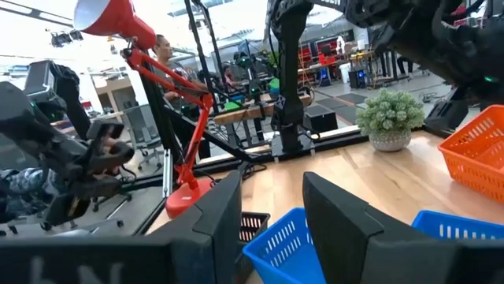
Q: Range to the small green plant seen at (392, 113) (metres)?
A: Its depth is about 0.578 m.
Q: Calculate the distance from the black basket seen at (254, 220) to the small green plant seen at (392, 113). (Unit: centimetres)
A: I'd say 40.4 cm.
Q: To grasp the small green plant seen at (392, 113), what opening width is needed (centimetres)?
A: 10.0 cm
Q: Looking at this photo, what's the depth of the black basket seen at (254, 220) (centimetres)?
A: About 41.1 cm from the camera.
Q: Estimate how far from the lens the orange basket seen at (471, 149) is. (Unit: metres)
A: About 0.451 m from the camera.
